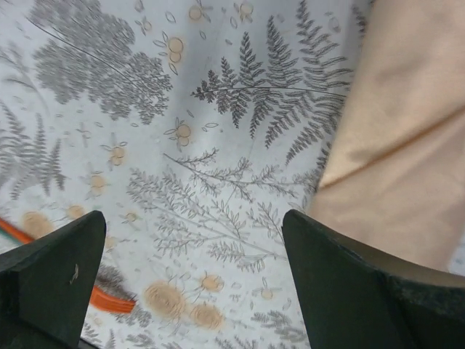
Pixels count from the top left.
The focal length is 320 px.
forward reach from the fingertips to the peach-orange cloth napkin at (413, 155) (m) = 0.043
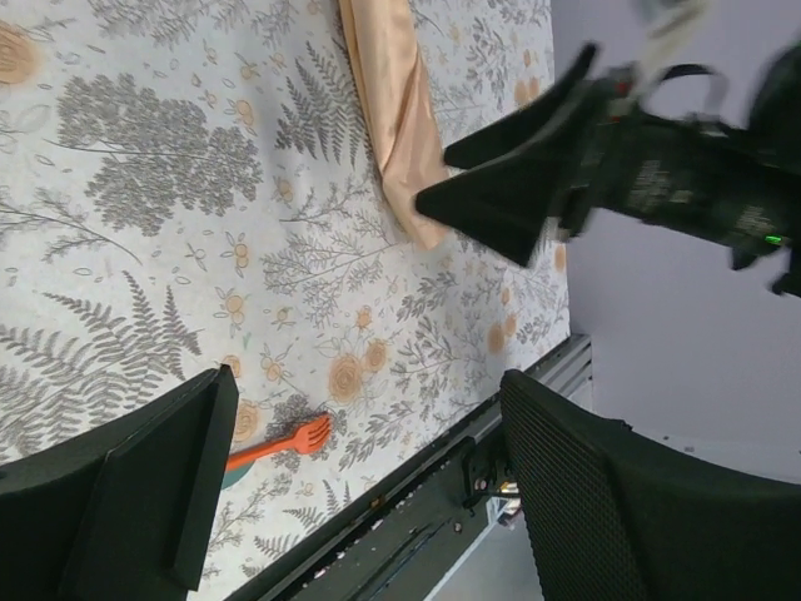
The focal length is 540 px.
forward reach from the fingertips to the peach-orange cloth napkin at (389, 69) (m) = 0.354
